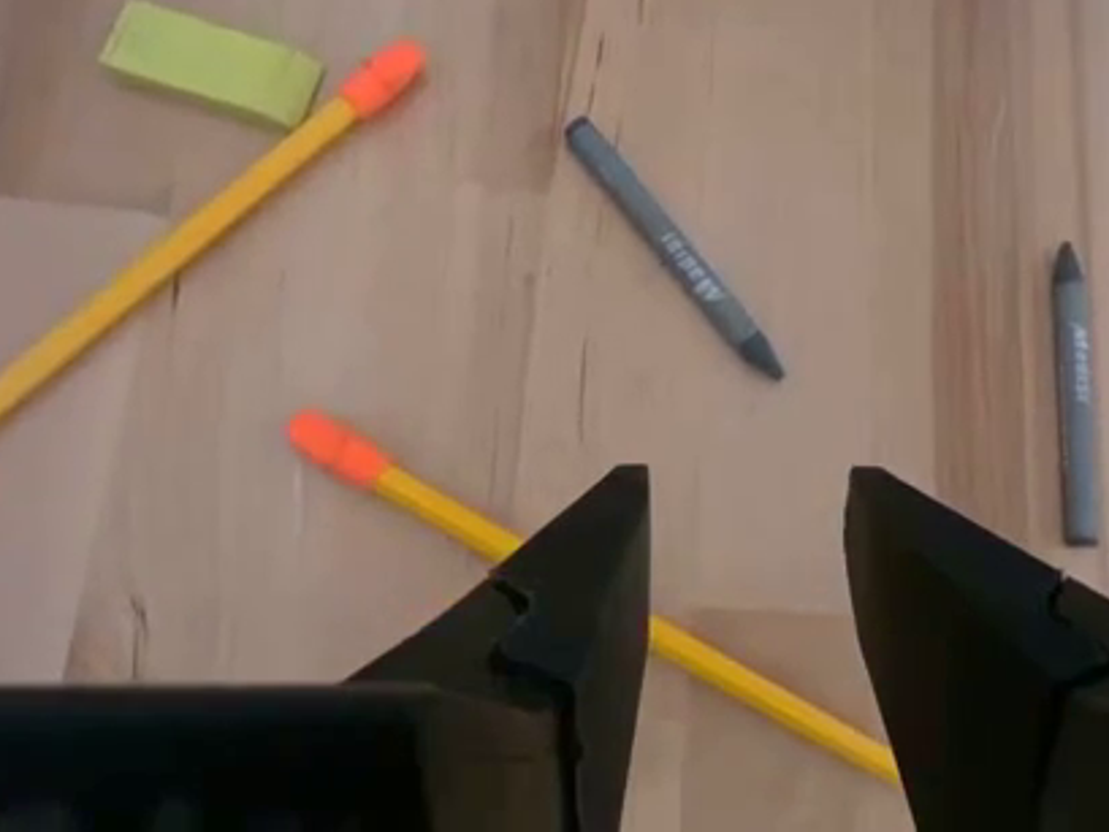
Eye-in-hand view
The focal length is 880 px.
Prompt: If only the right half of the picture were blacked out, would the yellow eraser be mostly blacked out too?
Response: no

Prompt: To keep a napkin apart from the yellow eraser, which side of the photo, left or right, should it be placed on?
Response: right

